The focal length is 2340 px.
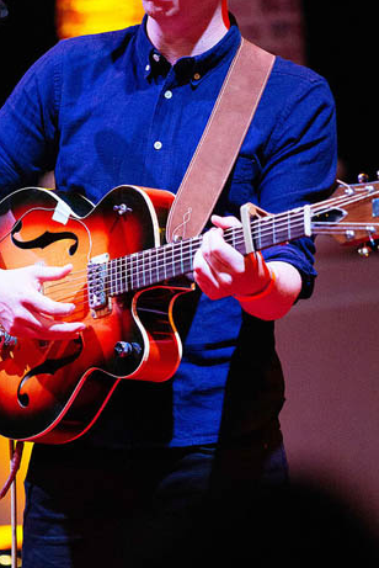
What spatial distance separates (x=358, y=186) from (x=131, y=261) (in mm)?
704

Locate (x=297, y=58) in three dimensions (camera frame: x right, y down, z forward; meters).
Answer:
(0.42, -0.87, 9.06)

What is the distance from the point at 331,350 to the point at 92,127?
3.11m

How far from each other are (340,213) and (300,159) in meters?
0.54

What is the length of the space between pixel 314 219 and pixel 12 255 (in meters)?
1.27

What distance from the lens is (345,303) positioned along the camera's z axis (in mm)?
8165

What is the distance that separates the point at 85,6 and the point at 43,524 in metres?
3.77

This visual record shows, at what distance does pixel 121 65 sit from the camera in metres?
5.21

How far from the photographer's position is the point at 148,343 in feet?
15.0

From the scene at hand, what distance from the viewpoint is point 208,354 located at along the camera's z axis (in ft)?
15.8

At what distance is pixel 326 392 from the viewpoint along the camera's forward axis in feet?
26.4

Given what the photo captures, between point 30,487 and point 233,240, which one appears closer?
point 233,240

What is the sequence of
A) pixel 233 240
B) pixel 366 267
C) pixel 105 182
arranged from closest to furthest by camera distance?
pixel 233 240 → pixel 105 182 → pixel 366 267

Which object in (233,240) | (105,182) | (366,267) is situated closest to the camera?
(233,240)

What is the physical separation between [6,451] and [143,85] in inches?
101

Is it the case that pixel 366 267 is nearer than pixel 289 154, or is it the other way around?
pixel 289 154

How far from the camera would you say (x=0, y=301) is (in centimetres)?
495

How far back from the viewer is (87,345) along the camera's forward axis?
4826 mm

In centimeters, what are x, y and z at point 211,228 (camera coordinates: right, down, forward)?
(4, -11, 468)

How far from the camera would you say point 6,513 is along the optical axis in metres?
7.64

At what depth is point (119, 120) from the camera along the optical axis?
16.6ft

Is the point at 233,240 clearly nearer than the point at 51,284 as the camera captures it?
Yes

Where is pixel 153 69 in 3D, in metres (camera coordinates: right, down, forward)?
(-0.08, -0.47, 5.10)
